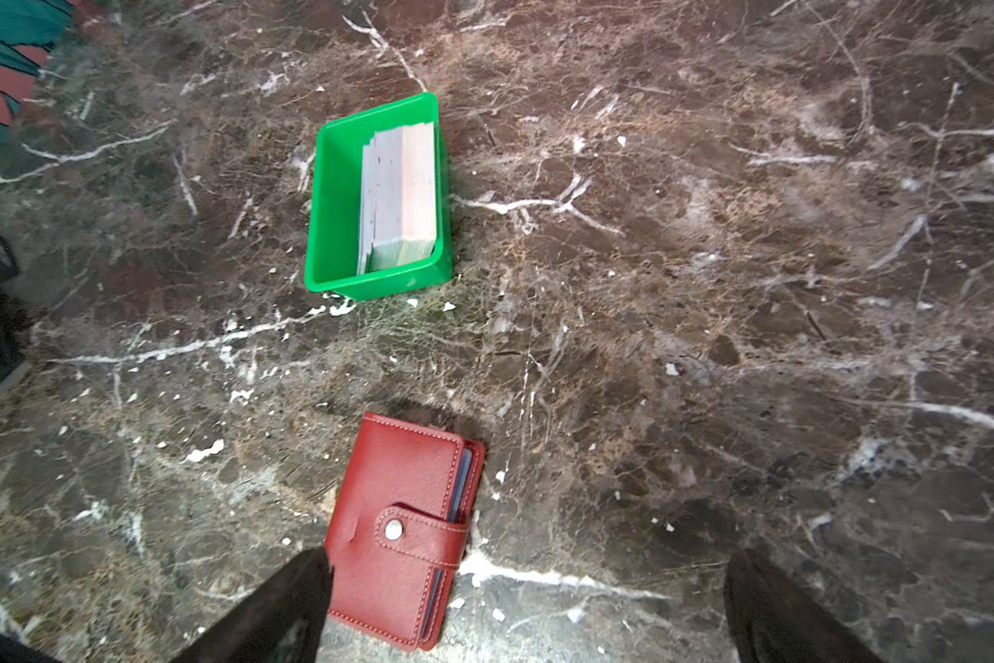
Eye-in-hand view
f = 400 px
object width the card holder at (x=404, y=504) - 80 mm
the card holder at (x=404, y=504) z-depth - 223 mm
